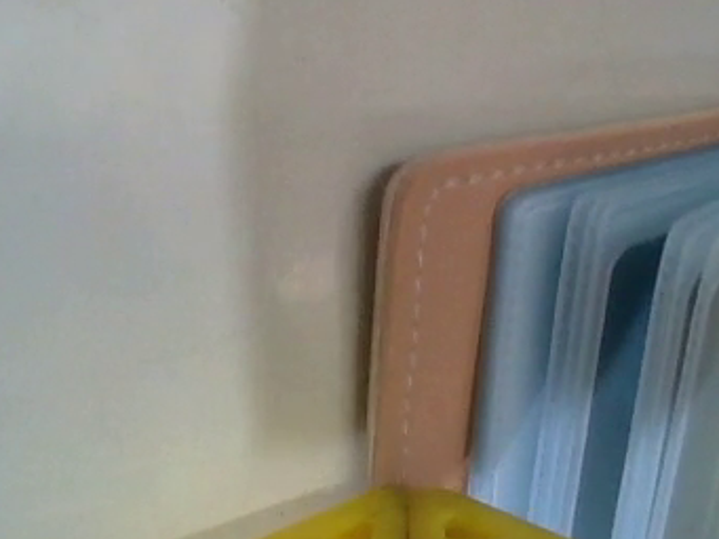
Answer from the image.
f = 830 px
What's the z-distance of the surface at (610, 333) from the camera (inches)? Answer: 3.6 inches
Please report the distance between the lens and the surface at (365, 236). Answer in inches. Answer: 3.3 inches
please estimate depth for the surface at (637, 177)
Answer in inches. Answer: 3.6 inches
